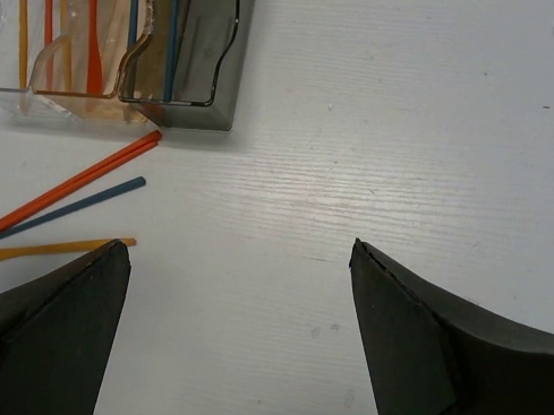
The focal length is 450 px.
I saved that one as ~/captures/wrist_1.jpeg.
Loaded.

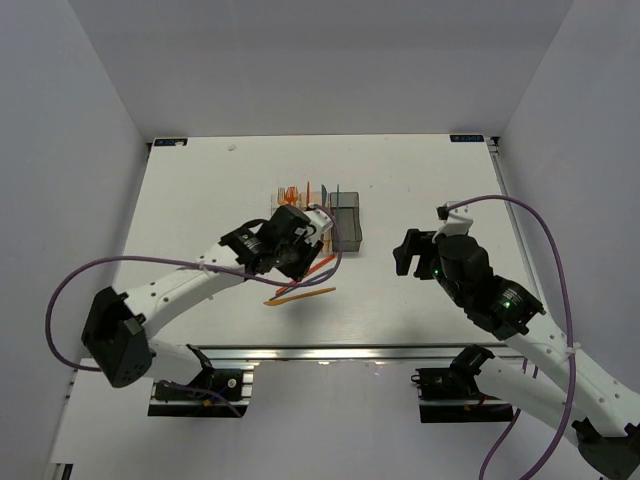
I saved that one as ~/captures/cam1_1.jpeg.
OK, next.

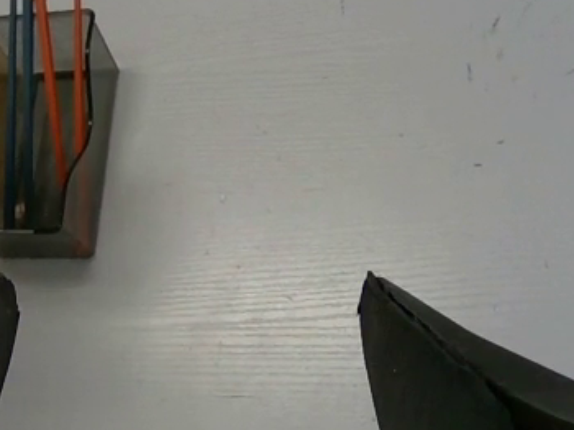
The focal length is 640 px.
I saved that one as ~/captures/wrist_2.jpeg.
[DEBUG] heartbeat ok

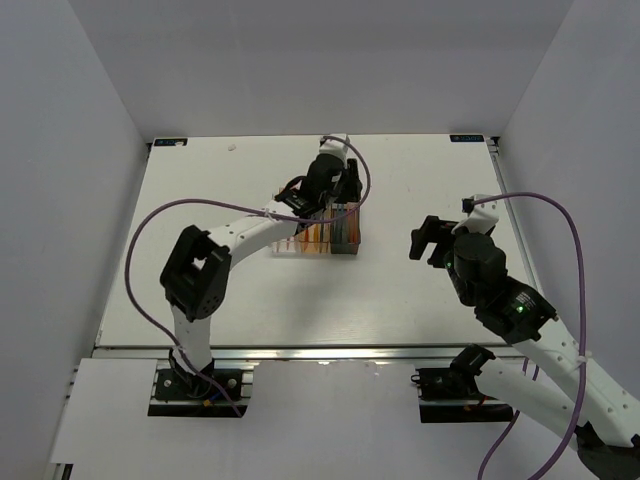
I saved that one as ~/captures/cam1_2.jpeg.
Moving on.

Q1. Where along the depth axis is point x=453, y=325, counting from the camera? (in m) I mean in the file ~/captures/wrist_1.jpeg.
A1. Maybe 0.081 m.

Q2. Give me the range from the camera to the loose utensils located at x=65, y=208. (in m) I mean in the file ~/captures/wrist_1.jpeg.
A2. Close to 0.401 m.

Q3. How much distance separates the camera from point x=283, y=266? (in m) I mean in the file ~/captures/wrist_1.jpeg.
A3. Its depth is about 0.357 m.

